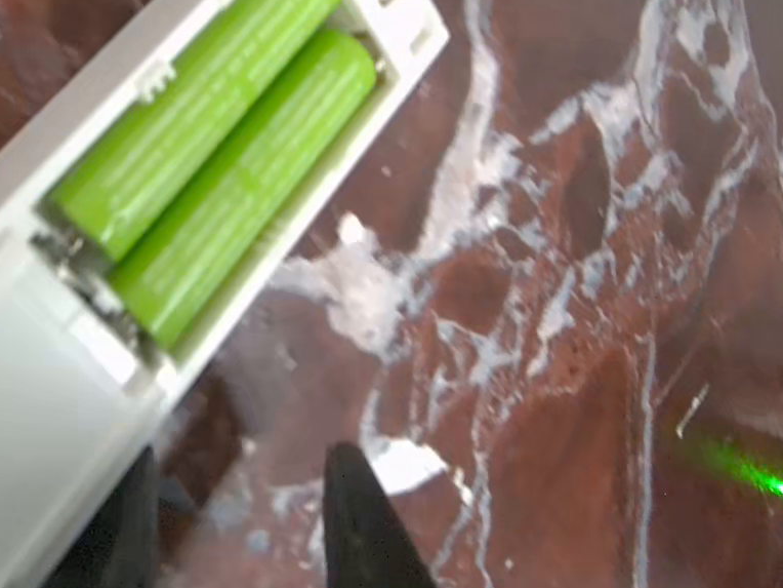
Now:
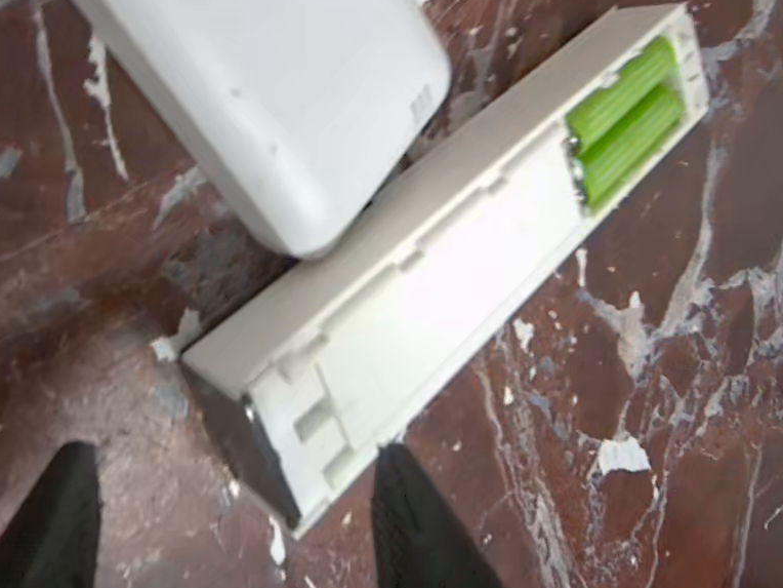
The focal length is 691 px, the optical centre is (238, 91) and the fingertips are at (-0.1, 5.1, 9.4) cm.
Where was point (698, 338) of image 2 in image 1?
[503, 233]
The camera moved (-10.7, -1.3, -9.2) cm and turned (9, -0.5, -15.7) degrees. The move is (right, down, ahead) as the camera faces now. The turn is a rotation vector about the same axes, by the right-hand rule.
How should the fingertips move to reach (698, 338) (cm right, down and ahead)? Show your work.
Match in image 1: (503, 233)
Lens distortion: small
Without the rotation = (503, 233) rotated by (-9, 0.5, 15.7) degrees = (458, 423)
Parallax in x = 458 − 698 = -240 px
Pixels from centre = 458 − 238 = 220 px
Depth = (focal length × move right − pixels from centre × move ahead) ÷ parallax = (691 × (-10.7) − 220 × (-9.2)) ÷ (-240) = (-7393.7 − (-2024)) ÷ (-240) = -5369.7 ÷ (-240) = 22.4 cm
Right of the camera ≈ 15.0 cm
Down from the camera ≈ 7.5 cm
Offset = (right, down, depth) − fingertips = (15.0, 7.5, 22.4) − (-0.1, 5.1, 9.4) = (15.1, 2.4, 13.0) cm
Between the fingers? no
